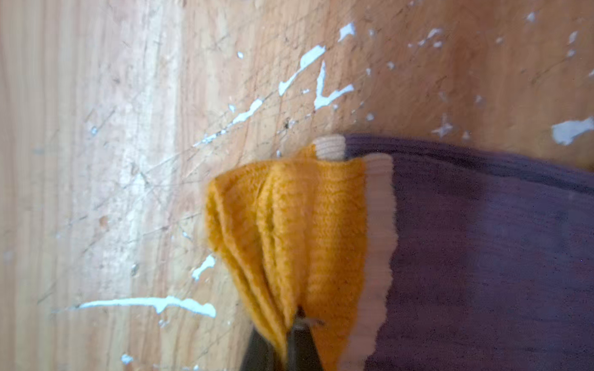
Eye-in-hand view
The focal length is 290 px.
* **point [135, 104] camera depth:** 10 centimeters
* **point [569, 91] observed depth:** 12 centimeters
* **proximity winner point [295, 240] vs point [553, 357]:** Point [295, 240]
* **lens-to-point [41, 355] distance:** 11 centimeters
